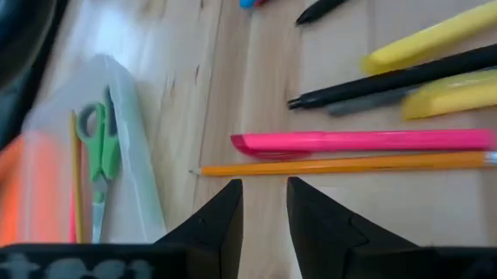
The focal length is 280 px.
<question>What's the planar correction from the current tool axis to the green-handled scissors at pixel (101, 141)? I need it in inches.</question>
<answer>You'd move 5.6in to the left and 1.3in down.</answer>
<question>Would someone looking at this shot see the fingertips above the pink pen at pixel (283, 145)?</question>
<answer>No.</answer>
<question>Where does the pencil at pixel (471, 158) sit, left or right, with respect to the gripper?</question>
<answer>For the pencil at pixel (471, 158), it's right.</answer>
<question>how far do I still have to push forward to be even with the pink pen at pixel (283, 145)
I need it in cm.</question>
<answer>6.6cm forward.</answer>
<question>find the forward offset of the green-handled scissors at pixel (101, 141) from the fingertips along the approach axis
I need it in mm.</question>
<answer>152mm from the fingertips.</answer>
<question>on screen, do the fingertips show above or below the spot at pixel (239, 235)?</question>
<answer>In the photo, the fingertips are above the spot at pixel (239, 235).</answer>
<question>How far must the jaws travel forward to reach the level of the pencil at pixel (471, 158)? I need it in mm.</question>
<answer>Approximately 21mm.</answer>
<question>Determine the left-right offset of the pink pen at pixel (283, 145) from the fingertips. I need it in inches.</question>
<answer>0.6in to the right, more or less.</answer>
